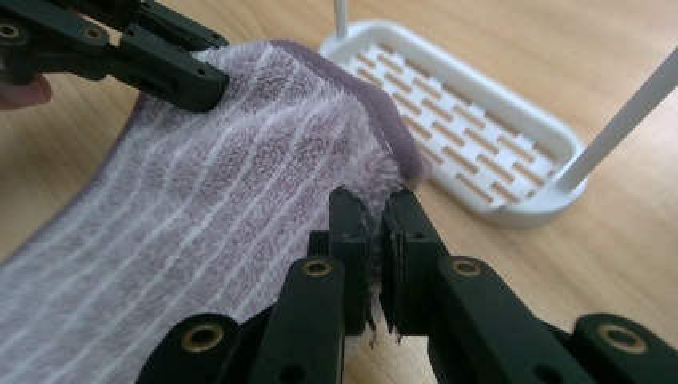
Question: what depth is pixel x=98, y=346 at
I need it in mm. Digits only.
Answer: 149

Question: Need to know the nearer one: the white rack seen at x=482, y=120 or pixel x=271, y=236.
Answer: pixel x=271, y=236

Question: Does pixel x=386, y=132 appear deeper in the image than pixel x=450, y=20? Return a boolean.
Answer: False

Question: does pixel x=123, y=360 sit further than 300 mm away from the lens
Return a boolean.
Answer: False

